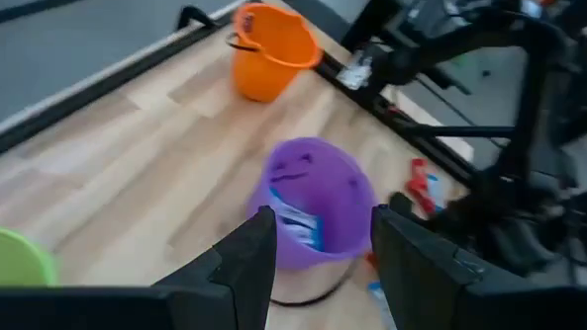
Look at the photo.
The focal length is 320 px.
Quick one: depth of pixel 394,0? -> 93.9 cm
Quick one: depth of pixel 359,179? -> 48.4 cm
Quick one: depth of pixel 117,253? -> 40.7 cm
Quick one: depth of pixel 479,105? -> 314.4 cm
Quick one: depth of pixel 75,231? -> 39.9 cm
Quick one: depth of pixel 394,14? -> 97.0 cm
